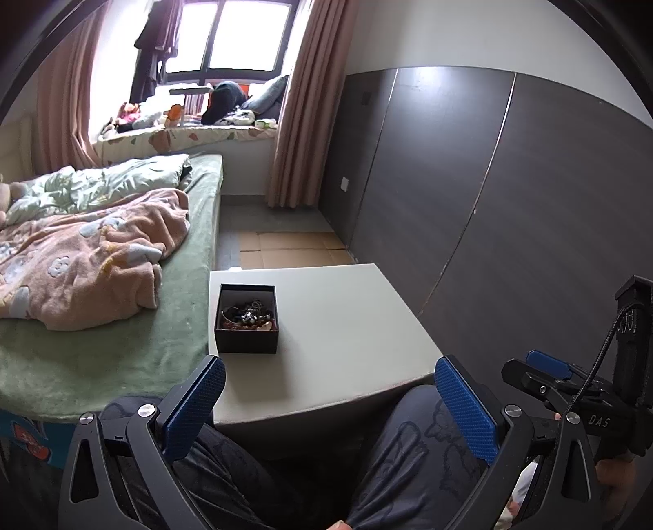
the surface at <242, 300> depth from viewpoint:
46.2 centimeters
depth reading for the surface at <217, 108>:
150.7 centimeters
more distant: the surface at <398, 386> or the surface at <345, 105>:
the surface at <345, 105>
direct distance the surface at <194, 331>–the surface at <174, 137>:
169.4 centimeters
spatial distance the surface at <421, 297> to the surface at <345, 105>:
145.6 centimeters
